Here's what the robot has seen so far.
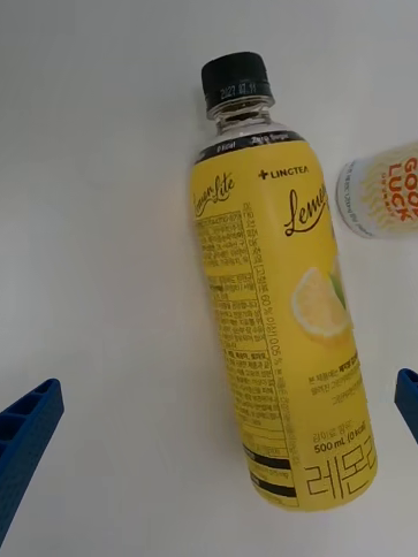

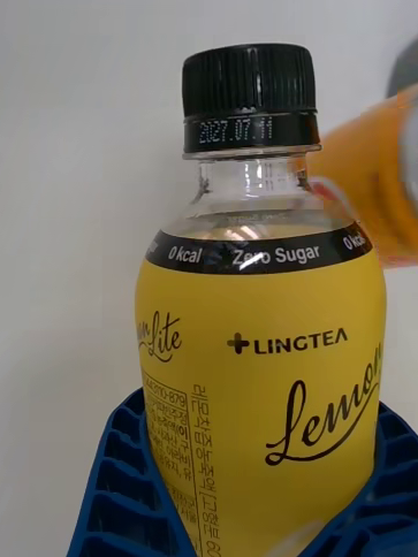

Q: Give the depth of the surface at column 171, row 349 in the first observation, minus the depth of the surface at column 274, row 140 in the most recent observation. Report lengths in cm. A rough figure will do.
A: 10
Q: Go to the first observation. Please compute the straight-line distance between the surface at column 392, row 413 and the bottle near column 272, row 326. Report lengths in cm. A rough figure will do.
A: 16
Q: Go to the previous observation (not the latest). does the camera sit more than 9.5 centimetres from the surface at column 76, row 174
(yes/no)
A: yes
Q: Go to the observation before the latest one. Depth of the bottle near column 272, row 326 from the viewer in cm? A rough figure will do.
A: 19
